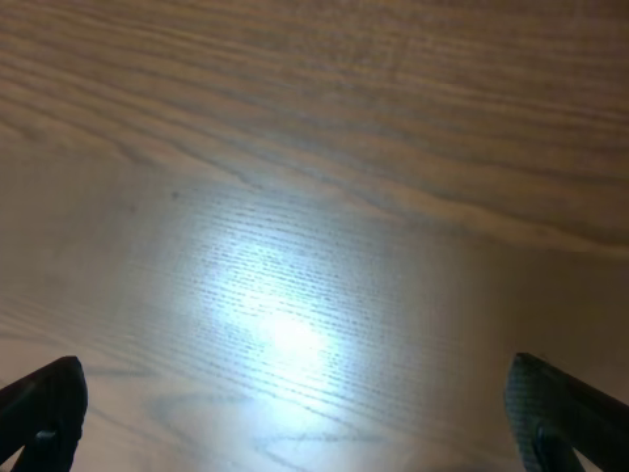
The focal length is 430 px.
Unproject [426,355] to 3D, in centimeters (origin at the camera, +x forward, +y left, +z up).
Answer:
(31.4, -8.1, -8.7)

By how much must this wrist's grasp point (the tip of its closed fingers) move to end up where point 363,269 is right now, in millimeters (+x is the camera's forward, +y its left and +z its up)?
(205, -39, 11)

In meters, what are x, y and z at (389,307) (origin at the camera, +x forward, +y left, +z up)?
(0.306, -0.053, -0.051)

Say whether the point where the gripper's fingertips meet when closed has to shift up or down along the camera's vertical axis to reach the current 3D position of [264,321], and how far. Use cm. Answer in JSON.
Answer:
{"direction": "down", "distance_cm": 3.2}

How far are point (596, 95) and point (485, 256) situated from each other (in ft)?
0.362

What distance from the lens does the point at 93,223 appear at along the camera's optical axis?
322mm

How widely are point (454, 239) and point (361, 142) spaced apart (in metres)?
0.088

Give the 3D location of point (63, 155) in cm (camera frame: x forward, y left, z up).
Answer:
(30.7, 18.8, 6.0)

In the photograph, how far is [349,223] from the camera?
0.290 metres

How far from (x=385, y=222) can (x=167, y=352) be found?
211mm

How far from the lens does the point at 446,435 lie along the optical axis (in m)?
0.333

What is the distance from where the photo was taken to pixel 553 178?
0.262 m

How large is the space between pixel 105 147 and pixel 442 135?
0.232 meters

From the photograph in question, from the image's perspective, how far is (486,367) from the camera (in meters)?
0.309

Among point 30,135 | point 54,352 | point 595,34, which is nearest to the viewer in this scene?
point 595,34

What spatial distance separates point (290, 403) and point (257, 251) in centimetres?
13.4

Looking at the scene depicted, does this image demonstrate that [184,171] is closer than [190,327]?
Yes

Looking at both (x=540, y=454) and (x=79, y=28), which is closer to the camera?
(x=540, y=454)

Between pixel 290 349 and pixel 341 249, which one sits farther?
pixel 290 349

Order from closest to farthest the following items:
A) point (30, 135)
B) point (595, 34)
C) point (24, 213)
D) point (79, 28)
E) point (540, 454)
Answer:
point (540, 454), point (595, 34), point (79, 28), point (30, 135), point (24, 213)

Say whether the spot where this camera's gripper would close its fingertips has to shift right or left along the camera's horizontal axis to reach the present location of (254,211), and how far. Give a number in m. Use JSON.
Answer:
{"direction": "left", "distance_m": 0.037}

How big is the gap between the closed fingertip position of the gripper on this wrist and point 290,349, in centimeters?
24.2

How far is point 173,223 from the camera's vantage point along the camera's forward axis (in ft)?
1.020

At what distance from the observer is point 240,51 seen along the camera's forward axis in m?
0.265

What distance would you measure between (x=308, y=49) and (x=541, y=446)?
238 mm

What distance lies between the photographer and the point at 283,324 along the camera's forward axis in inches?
12.77

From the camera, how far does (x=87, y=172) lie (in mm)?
308
